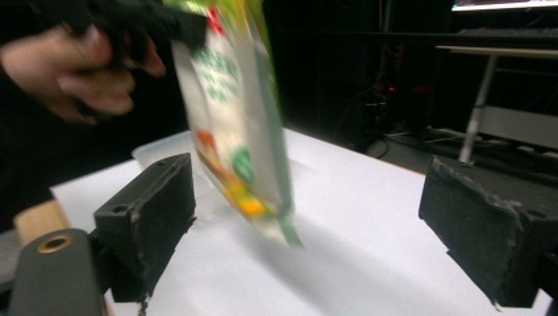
Which is further into the scene, the point at x=101, y=40 or the point at x=196, y=235? Answer in a sentence. When the point at x=101, y=40 and the point at x=196, y=235 are compared by camera distance, the farther is the point at x=196, y=235.
Is distance camera to the point at x=412, y=79 smaller than 40 inches? Write 1 for yes and 0 for no. 0
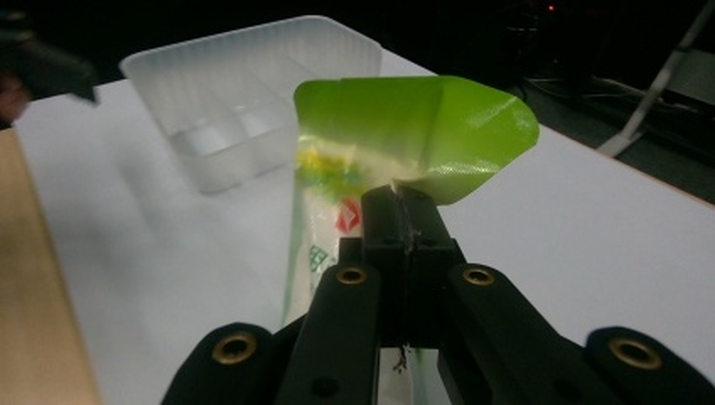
Which is further into the scene, the point at x=575, y=356 or the point at x=447, y=151? Answer in a sentence. When the point at x=575, y=356 and the point at x=447, y=151 are compared by camera distance, the farther is the point at x=447, y=151.
Is distance camera to the point at x=688, y=167 smaller than 100 inches? Write 1 for yes and 0 for no. 1
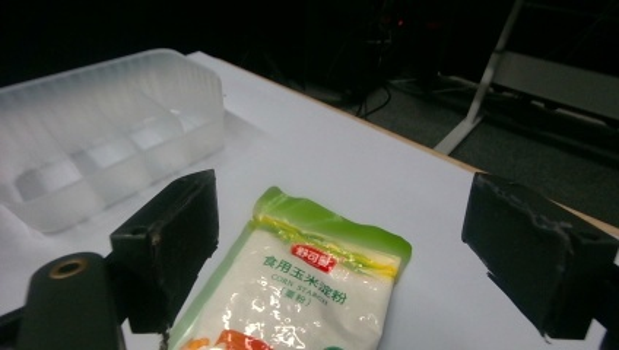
Which is further into the scene, the point at x=403, y=180 or the point at x=478, y=321? Answer in a sentence. When the point at x=403, y=180 and the point at x=478, y=321 are compared by camera distance, the farther is the point at x=403, y=180.
Is distance camera to the point at x=434, y=238 smaller than 28 inches? Write 1 for yes and 0 for no. 1
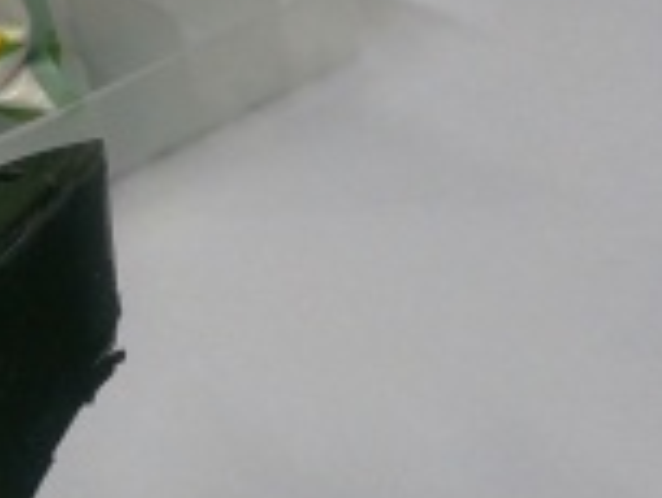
Which is further into the scene, the point at x=106, y=461 or the point at x=2, y=482? Answer in a sentence. When the point at x=106, y=461 and the point at x=2, y=482 are compared by camera distance, the farther is the point at x=106, y=461.
Is distance camera to the point at x=413, y=409 smaller than 8 inches? Write 1 for yes and 0 for no. 0
